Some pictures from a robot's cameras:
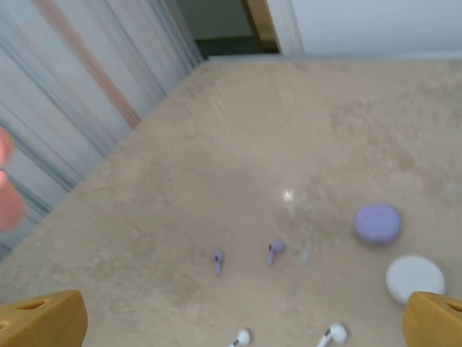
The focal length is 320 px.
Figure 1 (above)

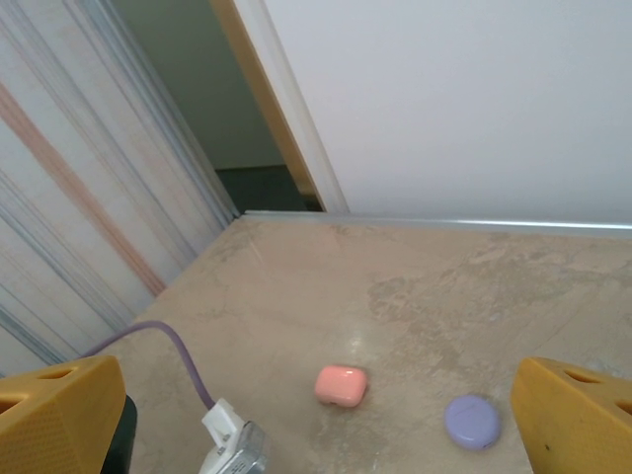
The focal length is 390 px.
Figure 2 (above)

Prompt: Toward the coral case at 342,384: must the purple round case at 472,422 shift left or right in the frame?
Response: Left

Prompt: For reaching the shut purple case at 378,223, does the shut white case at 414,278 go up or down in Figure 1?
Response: Up

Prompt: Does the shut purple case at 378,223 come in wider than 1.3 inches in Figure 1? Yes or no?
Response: Yes

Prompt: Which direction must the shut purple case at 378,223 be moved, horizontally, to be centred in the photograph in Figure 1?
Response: Left

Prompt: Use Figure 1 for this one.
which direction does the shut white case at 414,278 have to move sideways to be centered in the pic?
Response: Left

